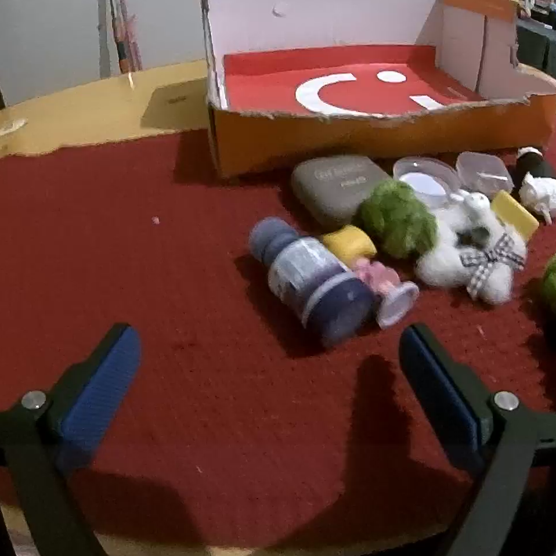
In a horizontally flipped copy of this photo, is the checked bow to the right or left of the blue bottle at 314,286?
Answer: Left.
If this picture were projected onto a screen, which side would the orange cardboard box at 384,128 be on for the audience in front: right or left?
Answer: Right.
If a tape measure were stretched from the grey pouch to the checked bow, which way would it unroll in the image, left or right?
Answer: Right.
If a zoomed-in crop is centered on the green plush and I want it on the blue bottle at 314,286 instead, which way do I slide the crop, right or left?
Answer: Left.
